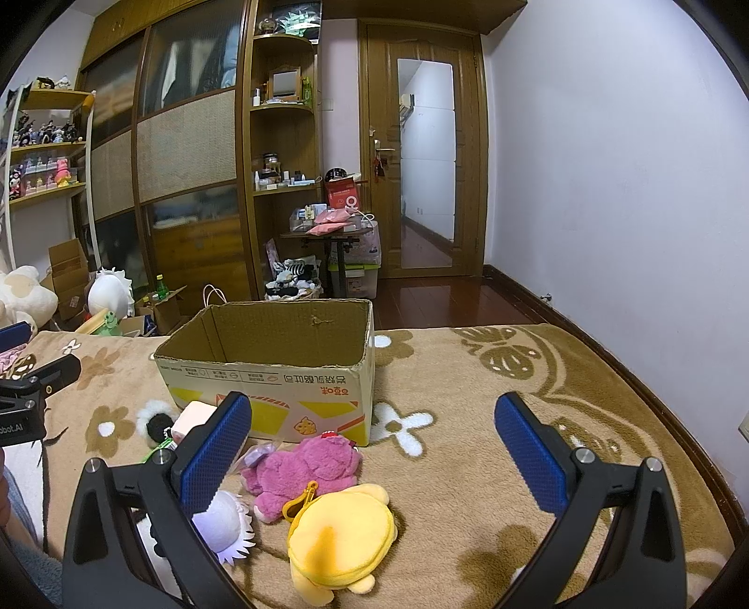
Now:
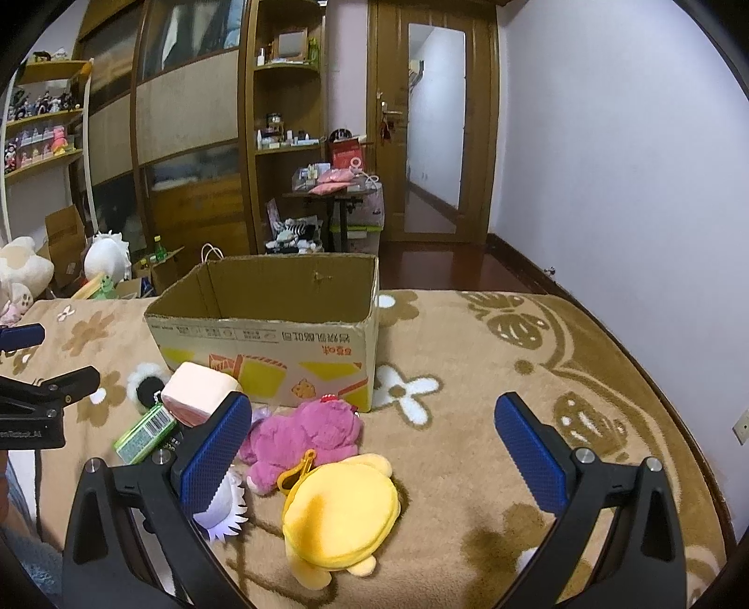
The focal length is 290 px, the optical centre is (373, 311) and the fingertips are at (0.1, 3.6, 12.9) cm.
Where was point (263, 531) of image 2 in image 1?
[269, 555]
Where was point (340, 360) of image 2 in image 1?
[337, 400]
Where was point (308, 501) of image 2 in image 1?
[310, 526]
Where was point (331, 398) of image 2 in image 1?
[331, 434]
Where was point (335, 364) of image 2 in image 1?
[333, 403]
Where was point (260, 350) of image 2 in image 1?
[263, 391]
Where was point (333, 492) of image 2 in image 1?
[334, 517]
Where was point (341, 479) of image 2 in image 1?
[341, 506]
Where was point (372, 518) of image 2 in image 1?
[370, 540]
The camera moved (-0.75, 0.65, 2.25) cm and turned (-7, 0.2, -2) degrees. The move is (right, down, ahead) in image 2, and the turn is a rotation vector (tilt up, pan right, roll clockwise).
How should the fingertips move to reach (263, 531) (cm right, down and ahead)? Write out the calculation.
Match in image 1: (269, 555)
Lens distortion: too large to triangulate
Estimated depth ≈ 16.8 cm
Right of the camera ≈ -8.7 cm
Down from the camera ≈ 17.5 cm
Offset = (right, down, depth) - fingertips = (-8.7, 17.5, 16.8) - (0.1, 3.6, 12.9) = (-8.8, 13.9, 3.9) cm
If I closed now, would that point be between the fingertips? no
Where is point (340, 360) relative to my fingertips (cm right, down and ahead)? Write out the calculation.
Match in image 1: (337, 400)
Lens distortion: small
Without the rotation = (337, 400) rotated by (7, -0.2, 2) degrees = (335, 361)
Parallax in x = 335 - 340 = -5 px, too small to triangulate
Estimated depth ≈ 24.3 cm
Right of the camera = (x - centre x) × depth / focal length = (340 - 373) × 24.3 / 290 = -2.8 cm
Down from the camera = (y - centre y) × depth / focal length = (360 - 311) × 24.3 / 290 = 4.1 cm
Offset = (right, down, depth) - fingertips = (-2.8, 4.1, 24.3) - (0.1, 3.6, 12.9) = (-2.9, 0.5, 11.4) cm
If I closed now, would that point be between the fingertips? no
